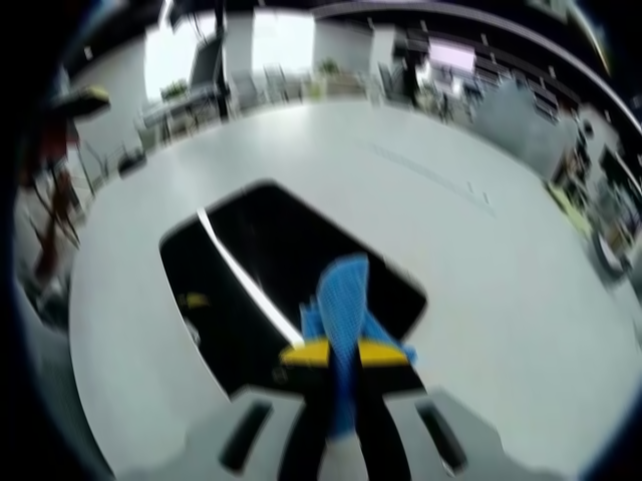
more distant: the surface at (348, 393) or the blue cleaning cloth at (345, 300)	The blue cleaning cloth at (345, 300)
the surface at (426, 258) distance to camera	18.8 centimeters
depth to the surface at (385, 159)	32.8 centimeters
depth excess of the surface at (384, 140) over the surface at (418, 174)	9.5 centimeters
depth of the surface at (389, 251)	19.1 centimeters
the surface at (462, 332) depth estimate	13.7 centimeters
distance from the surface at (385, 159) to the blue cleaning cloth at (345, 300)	28.9 centimeters
